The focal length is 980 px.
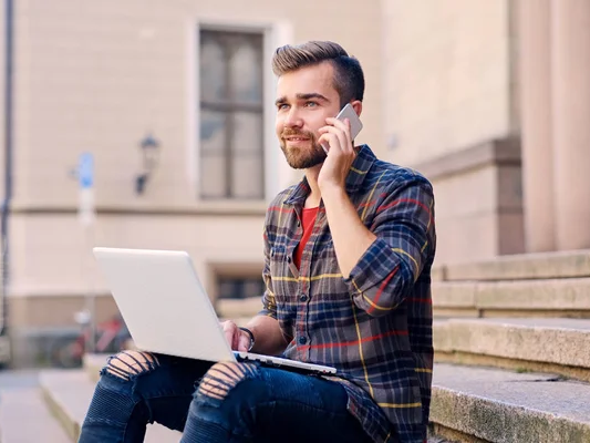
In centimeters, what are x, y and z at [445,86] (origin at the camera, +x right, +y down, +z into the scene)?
(119, -106, 772)

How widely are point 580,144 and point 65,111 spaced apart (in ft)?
27.3

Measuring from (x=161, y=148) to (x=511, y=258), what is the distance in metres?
8.04

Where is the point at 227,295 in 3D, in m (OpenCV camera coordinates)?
(-0.92, 1.00, 13.30)

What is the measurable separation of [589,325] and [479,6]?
3949mm

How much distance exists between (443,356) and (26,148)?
8.98m

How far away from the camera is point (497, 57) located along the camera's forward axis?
6.93m

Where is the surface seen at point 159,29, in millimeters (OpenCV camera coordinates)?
(-1766, -2512, 12832)

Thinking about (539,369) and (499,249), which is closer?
(539,369)

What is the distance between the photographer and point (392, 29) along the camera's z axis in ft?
28.9

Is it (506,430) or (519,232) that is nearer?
(506,430)

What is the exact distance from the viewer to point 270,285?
3.00 metres

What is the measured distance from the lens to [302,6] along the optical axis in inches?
527

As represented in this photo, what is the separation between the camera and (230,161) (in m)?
13.6

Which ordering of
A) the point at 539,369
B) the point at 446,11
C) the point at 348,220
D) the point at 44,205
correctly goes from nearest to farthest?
1. the point at 348,220
2. the point at 539,369
3. the point at 446,11
4. the point at 44,205

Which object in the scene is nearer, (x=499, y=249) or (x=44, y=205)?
(x=499, y=249)

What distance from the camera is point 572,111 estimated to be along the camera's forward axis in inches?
219

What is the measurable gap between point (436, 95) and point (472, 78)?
64cm

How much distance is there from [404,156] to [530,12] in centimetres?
244

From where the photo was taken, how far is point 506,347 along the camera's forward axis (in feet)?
12.8

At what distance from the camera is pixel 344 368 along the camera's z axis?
2.47 meters

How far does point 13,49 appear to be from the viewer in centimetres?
1233

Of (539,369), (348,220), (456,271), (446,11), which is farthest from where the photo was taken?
(446,11)
